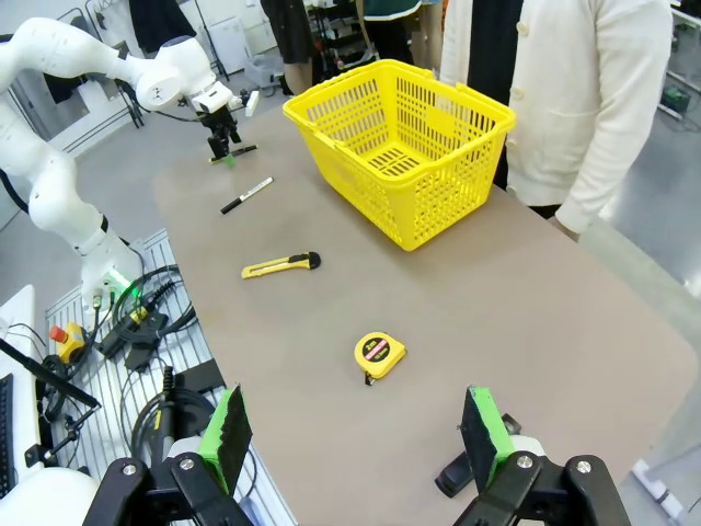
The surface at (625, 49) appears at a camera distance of 40.5 cm.
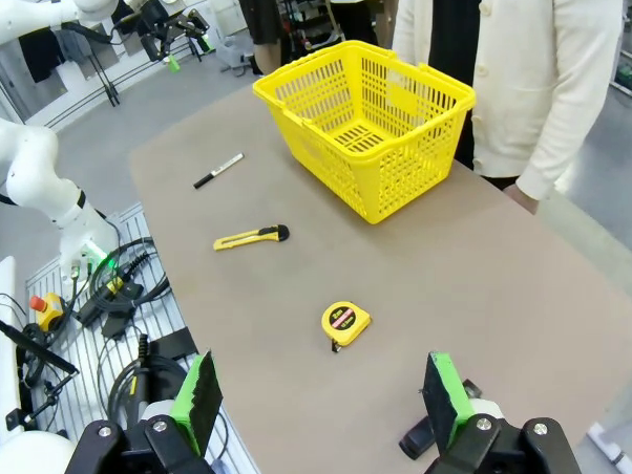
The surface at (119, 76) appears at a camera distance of 361.0 cm.
